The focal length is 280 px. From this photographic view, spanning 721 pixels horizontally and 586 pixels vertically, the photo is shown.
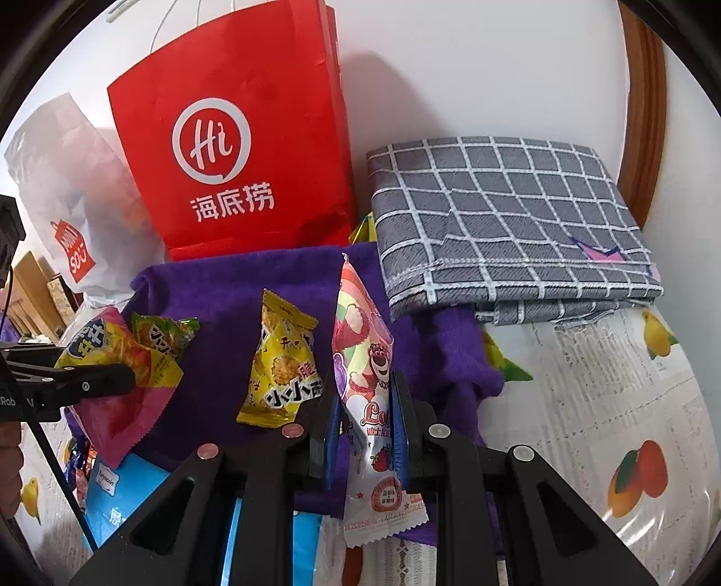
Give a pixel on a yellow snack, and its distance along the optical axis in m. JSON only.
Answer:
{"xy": [282, 360], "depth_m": 0.151}

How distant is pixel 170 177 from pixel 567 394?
0.40 m

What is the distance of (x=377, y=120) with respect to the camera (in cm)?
28.7

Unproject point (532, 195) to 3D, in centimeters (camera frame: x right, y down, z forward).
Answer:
(18.7, -12.4, 25.3)

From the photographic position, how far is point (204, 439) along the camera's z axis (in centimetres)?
15.8

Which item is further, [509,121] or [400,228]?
[509,121]

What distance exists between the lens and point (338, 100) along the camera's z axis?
0.20m

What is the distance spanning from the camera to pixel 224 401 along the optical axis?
7.11 inches

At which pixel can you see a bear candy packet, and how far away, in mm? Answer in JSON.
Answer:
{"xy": [367, 387], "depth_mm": 99}

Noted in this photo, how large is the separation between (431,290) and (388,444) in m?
0.11

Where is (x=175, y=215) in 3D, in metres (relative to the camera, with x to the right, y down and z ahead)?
(-0.205, -0.099, 0.236)

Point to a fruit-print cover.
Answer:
(631, 397)

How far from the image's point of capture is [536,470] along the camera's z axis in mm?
55

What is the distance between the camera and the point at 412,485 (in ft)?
0.21

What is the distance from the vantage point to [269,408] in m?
0.16

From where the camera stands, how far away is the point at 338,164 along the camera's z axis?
0.21 m

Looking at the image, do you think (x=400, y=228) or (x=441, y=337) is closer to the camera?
(x=441, y=337)

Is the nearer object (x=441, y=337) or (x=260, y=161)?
(x=441, y=337)

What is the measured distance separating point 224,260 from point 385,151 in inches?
8.78

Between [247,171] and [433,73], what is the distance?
0.25 m
